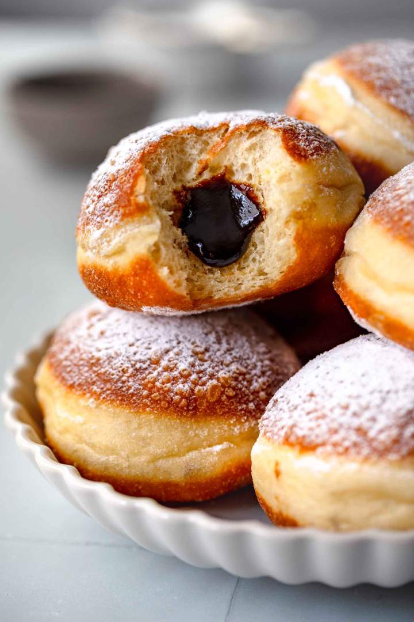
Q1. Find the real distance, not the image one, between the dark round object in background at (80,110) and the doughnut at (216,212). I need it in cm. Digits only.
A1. 36.2

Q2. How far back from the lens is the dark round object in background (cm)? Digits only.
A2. 65.5

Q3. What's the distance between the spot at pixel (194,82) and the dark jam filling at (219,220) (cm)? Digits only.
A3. 64.7

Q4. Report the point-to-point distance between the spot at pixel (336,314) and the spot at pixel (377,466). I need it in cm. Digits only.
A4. 8.7

